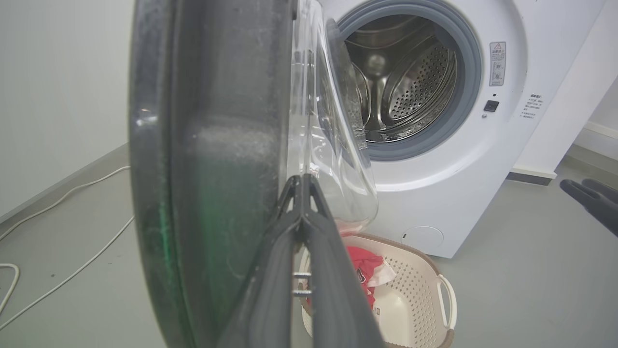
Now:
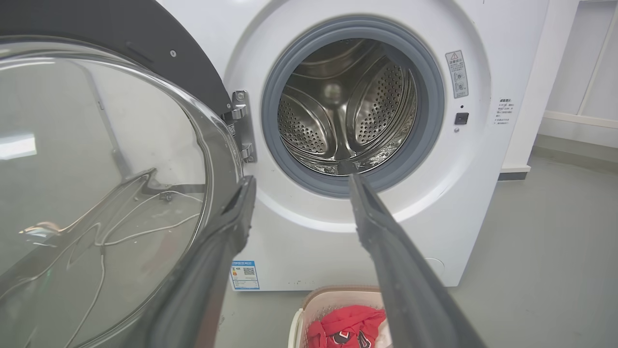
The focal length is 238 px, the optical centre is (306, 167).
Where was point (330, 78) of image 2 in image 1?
[377, 48]
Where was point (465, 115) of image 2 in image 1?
[495, 103]
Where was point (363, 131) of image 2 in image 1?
[397, 107]
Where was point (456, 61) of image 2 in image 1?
[499, 51]
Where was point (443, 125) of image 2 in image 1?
[473, 109]
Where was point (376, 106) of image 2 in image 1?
[416, 84]
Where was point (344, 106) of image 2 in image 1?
[384, 79]
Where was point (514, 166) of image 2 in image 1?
[540, 170]
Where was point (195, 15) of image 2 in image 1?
out of view
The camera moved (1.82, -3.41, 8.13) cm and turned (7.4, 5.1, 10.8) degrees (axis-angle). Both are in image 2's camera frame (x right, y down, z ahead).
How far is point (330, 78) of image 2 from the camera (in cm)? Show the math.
In image 1: (377, 48)
Lens distortion: small
Corrected for the turn = (377, 48) rotated by (-7.4, -5.1, -10.8) degrees = (332, 78)
Parallax in x = 332 − 330 = 2 px, too small to triangulate
Depth by eye ≈ 77.4 cm
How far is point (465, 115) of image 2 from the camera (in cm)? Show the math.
In image 1: (495, 103)
Lens distortion: too large to triangulate
Depth by eye ≈ 43.9 cm
